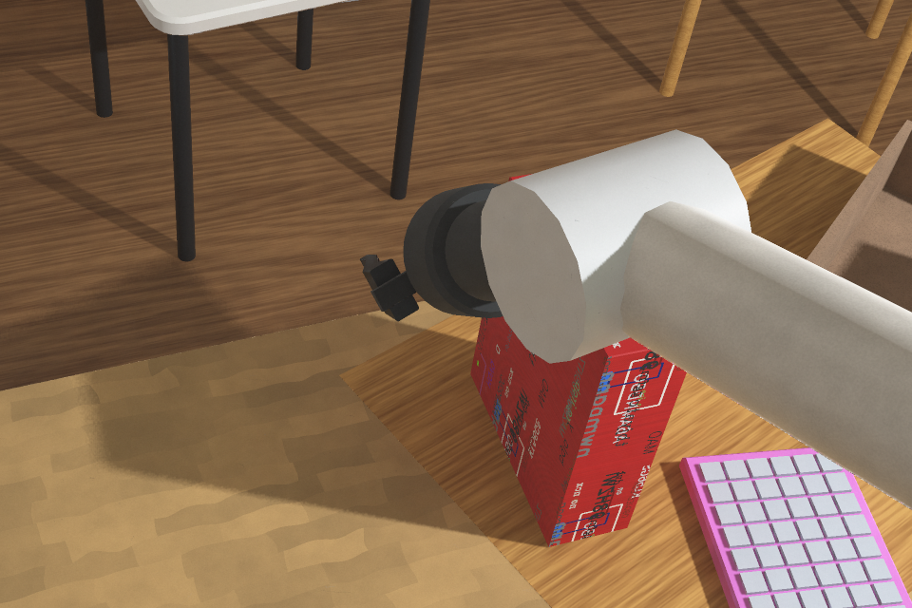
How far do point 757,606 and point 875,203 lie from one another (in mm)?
487

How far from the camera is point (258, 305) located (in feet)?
6.72

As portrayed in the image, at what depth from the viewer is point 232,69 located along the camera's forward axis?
2433 millimetres

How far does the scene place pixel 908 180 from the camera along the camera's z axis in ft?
4.10

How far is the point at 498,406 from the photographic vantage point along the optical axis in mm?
997

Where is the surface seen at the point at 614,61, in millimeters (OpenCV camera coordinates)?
(310, -475, 2593)

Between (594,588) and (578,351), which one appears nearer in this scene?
(578,351)

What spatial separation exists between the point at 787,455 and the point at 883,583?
0.12 metres

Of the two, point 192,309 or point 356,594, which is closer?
point 356,594

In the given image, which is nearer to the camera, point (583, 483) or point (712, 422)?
point (583, 483)

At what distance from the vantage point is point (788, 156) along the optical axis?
1.28 meters

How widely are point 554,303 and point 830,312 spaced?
9.8 cm

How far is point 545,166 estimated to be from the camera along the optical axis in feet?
7.72

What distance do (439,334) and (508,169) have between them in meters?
1.29

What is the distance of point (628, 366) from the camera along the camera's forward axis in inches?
31.84

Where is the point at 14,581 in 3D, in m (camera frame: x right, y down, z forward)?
(-0.293, 0.184, 0.879)

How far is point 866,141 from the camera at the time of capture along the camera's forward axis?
248.4 cm

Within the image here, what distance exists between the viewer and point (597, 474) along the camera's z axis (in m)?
0.89

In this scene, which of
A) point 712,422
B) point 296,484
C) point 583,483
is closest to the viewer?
point 583,483

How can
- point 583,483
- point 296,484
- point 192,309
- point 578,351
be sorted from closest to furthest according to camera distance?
1. point 578,351
2. point 583,483
3. point 296,484
4. point 192,309

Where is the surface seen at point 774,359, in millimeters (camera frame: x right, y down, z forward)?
(96, 17, 398)

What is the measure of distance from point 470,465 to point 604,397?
192 millimetres

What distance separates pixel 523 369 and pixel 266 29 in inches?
68.62
